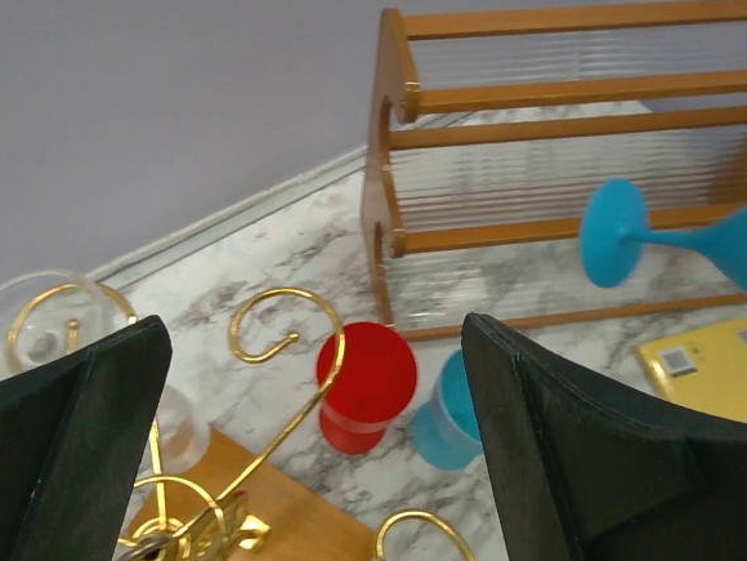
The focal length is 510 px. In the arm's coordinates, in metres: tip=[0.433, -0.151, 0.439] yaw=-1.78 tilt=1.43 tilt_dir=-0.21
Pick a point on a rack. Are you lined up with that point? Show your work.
Rack: pixel (545, 72)
Where the gripper would land if lowered straight down: (325, 497)
Error right in the image ≈ 0.180 m
Error up in the image ≈ 0.288 m
Image right, in the arm's axes = (cos(yaw), sin(yaw)) = (cos(-1.78), sin(-1.78)) = (-0.208, -0.978)
Image up, in the arm's axes = (-sin(yaw), cos(yaw)) = (0.978, -0.208)
Move = error right × image right + error up × image up = 0.180 × (-0.208, -0.978) + 0.288 × (0.978, -0.208) = (0.244, -0.236) m
New position = tip + move = (0.433, -0.151) + (0.244, -0.236) = (0.677, -0.387) m
Distance to move = √(0.244² + (-0.236)²) = 0.339 m
Lined up (within 0.02 m)? 0.339 ≥ 0.02, so no
